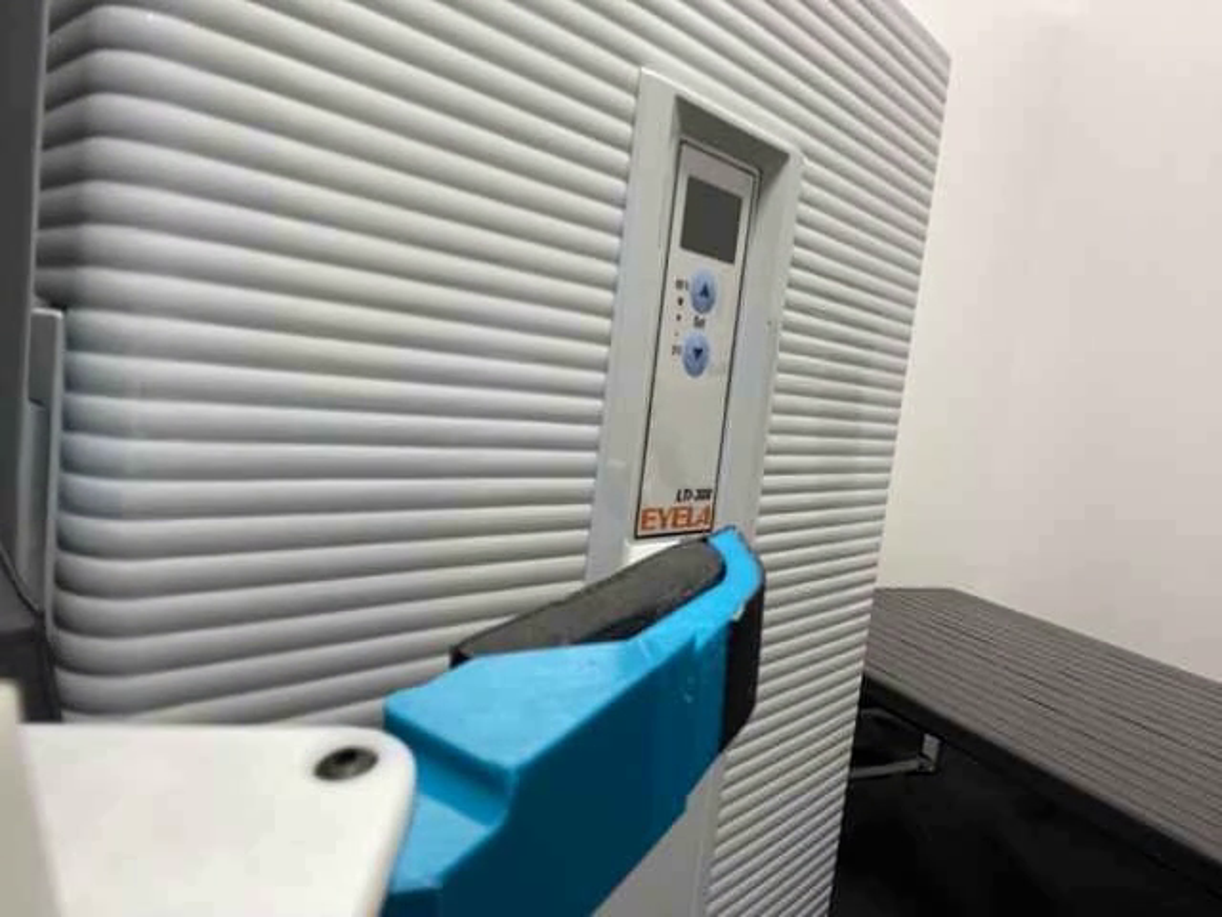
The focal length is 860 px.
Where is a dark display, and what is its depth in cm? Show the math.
Location: (711, 211)
Edges: (706, 255), (715, 185)
Apparent span = √((715 − 706)² + (255 − 185)²) = 71 px
Physical span ≈ 2.1 cm
Depth = focal length × physical span / apparent span = 860 × 2.1 / 71 = 25.4 cm
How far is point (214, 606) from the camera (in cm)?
16.8
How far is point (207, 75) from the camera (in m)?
0.154
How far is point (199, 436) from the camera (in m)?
0.162
